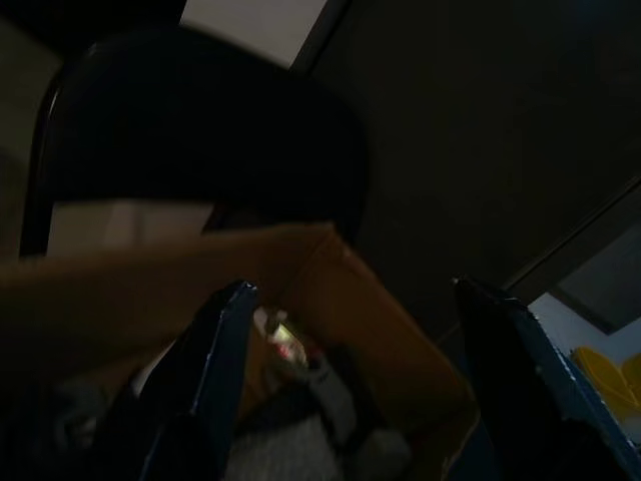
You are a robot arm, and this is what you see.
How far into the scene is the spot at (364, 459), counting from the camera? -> approximately 14.3 in
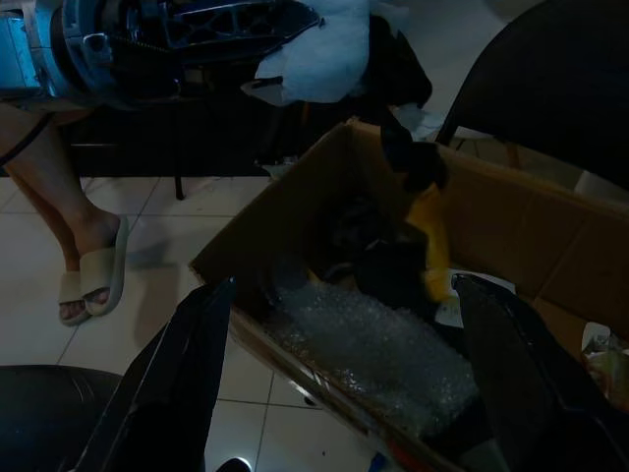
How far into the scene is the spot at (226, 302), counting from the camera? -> approximately 4.0 in
